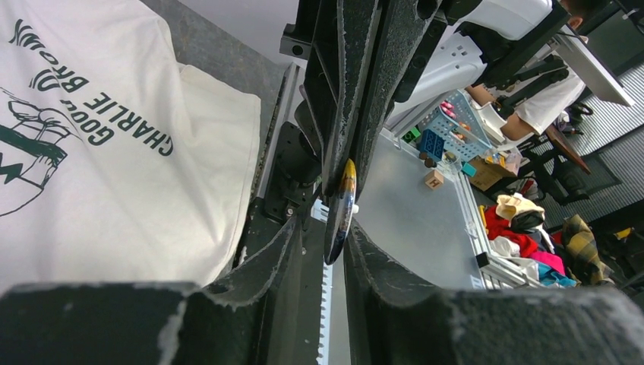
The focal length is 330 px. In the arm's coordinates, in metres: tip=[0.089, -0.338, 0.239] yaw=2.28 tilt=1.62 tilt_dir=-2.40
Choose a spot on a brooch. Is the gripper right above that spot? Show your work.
Brooch: at (339, 209)
Spot straight below the gripper: (323, 224)
Gap right in the picture ≈ -0.009 m, ignoring height (the point only appears right of the landing spot because of the viewpoint)
Gap up in the picture ≈ -0.012 m, ignoring height (the point only appears above the landing spot because of the viewpoint)
Picture right, in the arm's axes = (cos(yaw), sin(yaw)) = (cos(2.28), sin(2.28)) = (-0.651, 0.759)
Picture up, in the arm's axes = (-sin(yaw), cos(yaw)) = (-0.759, -0.651)
Move = gap right · picture right + gap up · picture up = -0.009 · (-0.651, 0.759) + (-0.012) · (-0.759, -0.651) = (0.015, 0.001) m
Goal = tip + move = (0.089, -0.338) + (0.015, 0.001) = (0.104, -0.337) m
Distance to move = √(0.015² + 0.001²) = 0.015 m
Lined up (within 0.02 m)? 0.015 < 0.02, so yes
